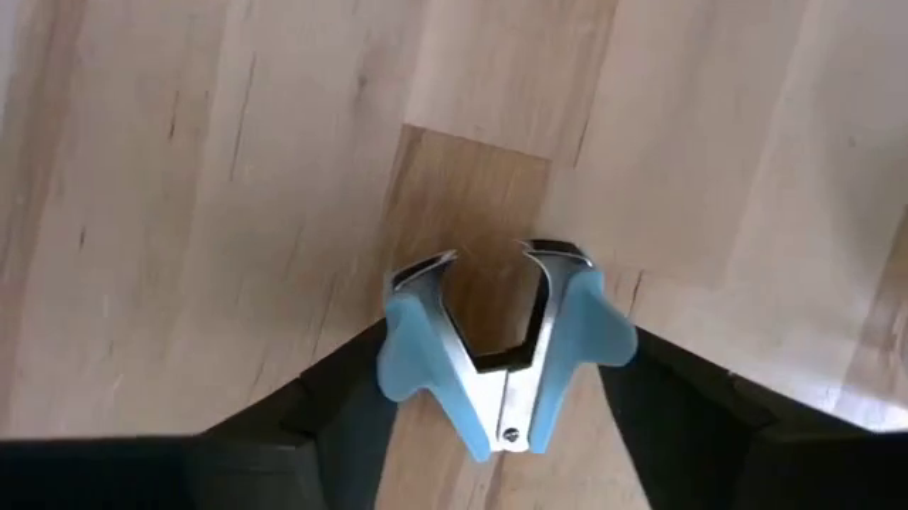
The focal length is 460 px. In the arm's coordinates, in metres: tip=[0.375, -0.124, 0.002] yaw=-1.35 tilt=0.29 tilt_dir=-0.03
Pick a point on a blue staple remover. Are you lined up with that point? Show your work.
Blue staple remover: pixel (501, 360)
Spot straight below the gripper: (507, 333)
Offset right in the picture ≈ -0.002 m
Offset up in the picture ≈ -0.006 m
Picture right, in the arm's axes = (cos(yaw), sin(yaw)) = (cos(-1.35), sin(-1.35)) = (0.219, -0.976)
Picture up, in the arm's axes = (-sin(yaw), cos(yaw)) = (0.976, 0.219)
Move = offset right × picture right + offset up × picture up = -0.002 × (0.219, -0.976) + (-0.006) × (0.976, 0.219) = (-0.006, 0.001) m
Target = tip + move = (0.375, -0.124) + (-0.006, 0.001) = (0.369, -0.123) m
Distance to move = √((-0.006)² + 0.001²) = 0.006 m
Lined up (within 0.02 m)? 0.006 < 0.02, so yes
